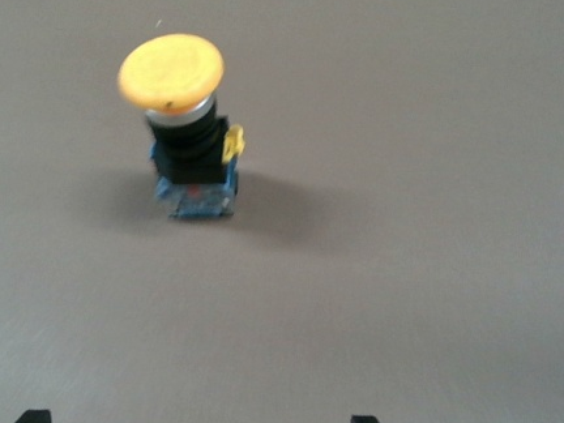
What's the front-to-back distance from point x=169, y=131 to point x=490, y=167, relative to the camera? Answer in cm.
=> The range offset of point x=490, y=167 beyond point x=169, y=131 is 5.4cm.
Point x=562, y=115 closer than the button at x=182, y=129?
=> no
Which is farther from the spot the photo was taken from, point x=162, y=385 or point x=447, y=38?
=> Comparing how far point x=162, y=385 and point x=447, y=38 are from the camera, the farther is point x=447, y=38.
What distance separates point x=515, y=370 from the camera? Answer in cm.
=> The z-distance from the camera to point x=515, y=370 is 19.1cm.
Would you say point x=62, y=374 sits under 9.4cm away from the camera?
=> no
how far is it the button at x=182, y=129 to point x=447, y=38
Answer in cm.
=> The button at x=182, y=129 and point x=447, y=38 sit about 18.0cm from each other.
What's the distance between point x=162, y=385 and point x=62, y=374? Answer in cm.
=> Point x=62, y=374 lies at a distance from point x=162, y=385 of about 4.4cm.
